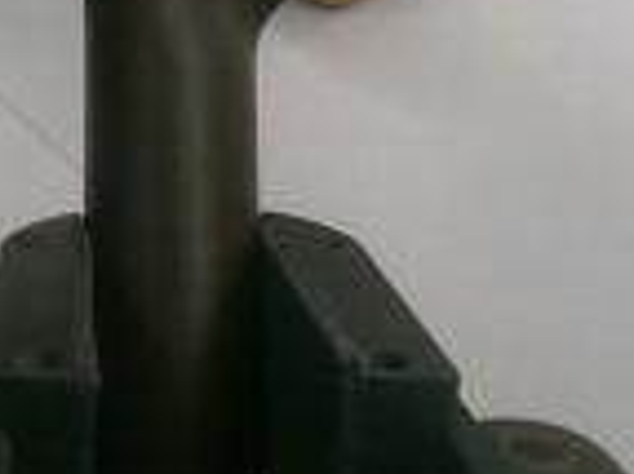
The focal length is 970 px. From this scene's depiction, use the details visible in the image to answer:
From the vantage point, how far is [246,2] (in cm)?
9.1

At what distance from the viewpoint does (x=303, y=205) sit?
0.286 meters

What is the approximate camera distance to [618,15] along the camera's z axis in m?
0.374

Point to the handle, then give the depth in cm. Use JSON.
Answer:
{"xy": [170, 143], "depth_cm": 8.6}

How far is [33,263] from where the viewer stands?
85 millimetres

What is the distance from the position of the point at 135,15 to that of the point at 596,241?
236 mm

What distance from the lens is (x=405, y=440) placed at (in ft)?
0.250

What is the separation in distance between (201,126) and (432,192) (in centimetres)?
21.7

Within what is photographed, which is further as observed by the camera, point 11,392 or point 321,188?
point 321,188

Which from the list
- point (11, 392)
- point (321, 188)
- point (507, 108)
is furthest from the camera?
point (507, 108)

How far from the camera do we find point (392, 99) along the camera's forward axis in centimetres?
32.2

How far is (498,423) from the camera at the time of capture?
0.079m

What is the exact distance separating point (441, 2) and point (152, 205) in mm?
291

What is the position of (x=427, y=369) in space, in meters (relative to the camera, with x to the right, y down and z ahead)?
(0.008, 0.010, 0.077)

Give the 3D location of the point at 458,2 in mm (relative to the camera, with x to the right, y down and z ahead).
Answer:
(47, -82, 360)

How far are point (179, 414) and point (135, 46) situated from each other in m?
0.034

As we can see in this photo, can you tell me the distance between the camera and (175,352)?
0.085 meters
